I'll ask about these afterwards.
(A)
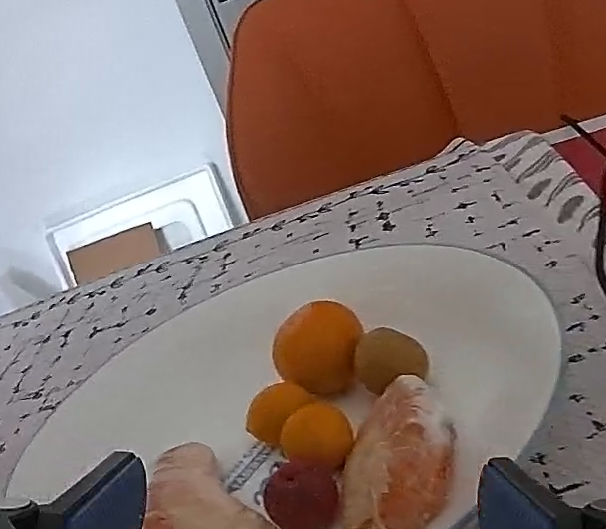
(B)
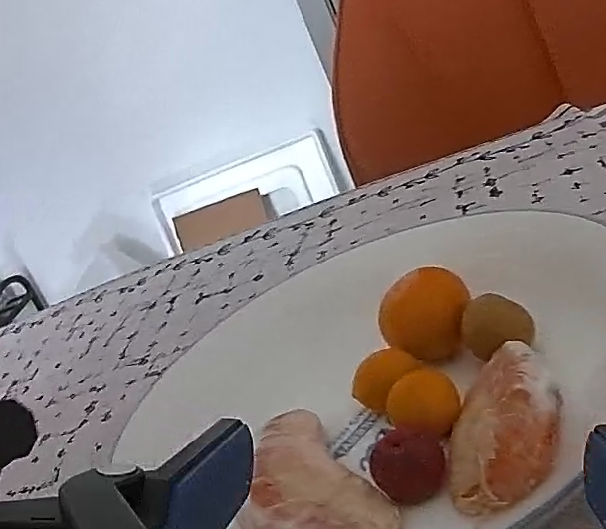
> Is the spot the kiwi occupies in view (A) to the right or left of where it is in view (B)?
Left.
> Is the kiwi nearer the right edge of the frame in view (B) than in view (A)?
Yes.
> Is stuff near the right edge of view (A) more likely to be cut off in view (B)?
Yes.
